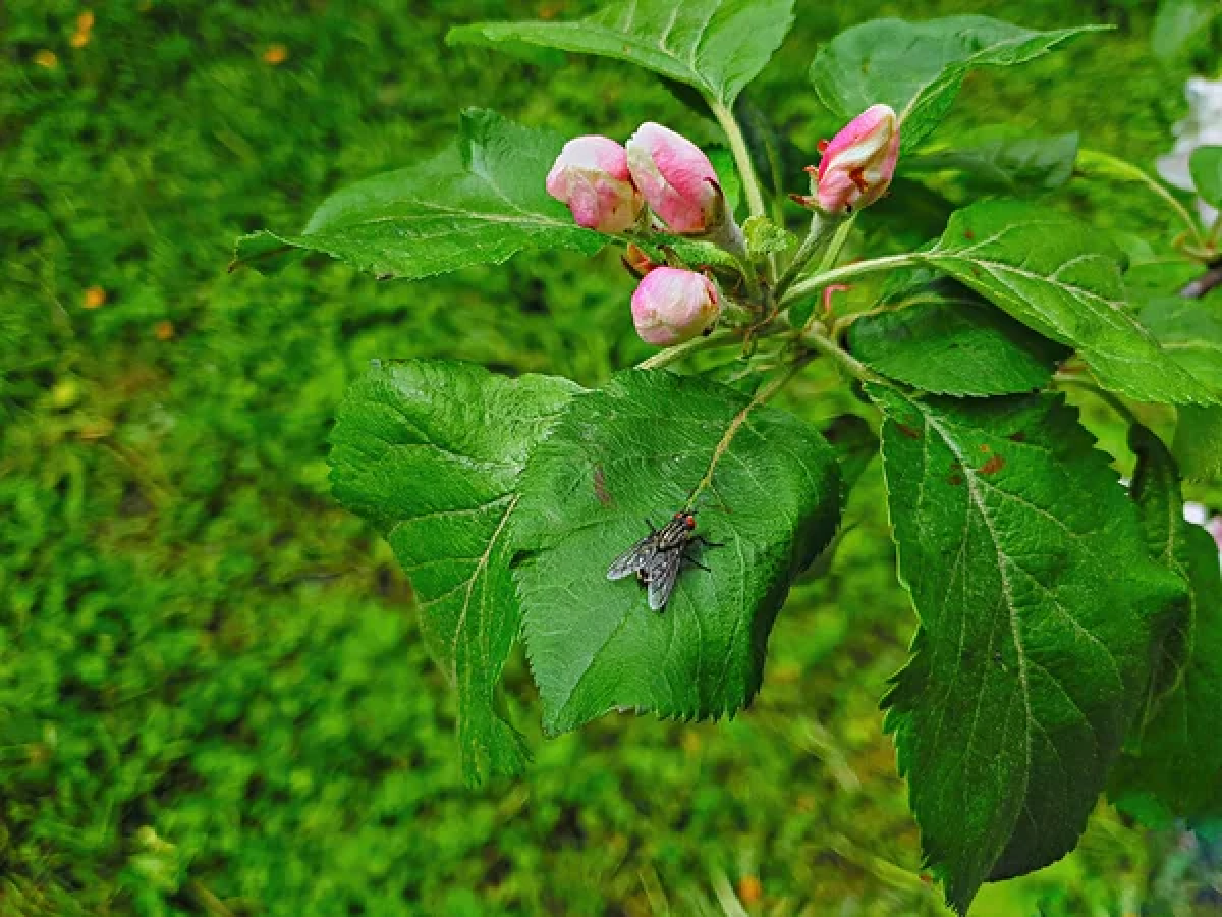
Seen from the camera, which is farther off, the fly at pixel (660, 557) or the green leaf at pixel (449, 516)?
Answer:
The green leaf.
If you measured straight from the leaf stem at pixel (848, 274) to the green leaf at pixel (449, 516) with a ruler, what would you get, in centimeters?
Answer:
Approximately 6.4 centimeters.
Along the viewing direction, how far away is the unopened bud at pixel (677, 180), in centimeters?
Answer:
Approximately 18.5 centimeters.
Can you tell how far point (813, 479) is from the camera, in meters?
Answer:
Approximately 0.187 meters.
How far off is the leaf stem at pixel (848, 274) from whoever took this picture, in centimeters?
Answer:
Approximately 20.4 centimeters.
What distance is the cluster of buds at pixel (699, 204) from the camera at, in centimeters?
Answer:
Approximately 18.8 centimeters.
